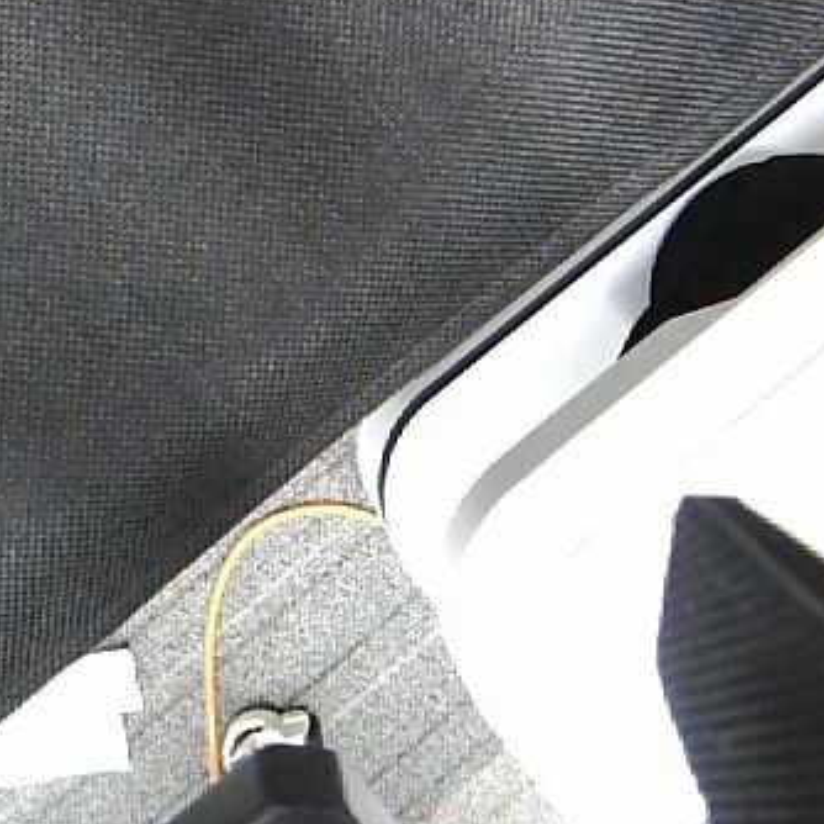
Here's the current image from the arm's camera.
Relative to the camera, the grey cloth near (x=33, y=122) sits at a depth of twenty-five centimetres.
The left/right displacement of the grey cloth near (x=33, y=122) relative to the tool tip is five centimetres to the left.
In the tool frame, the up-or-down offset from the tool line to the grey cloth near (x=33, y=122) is one centimetre up.
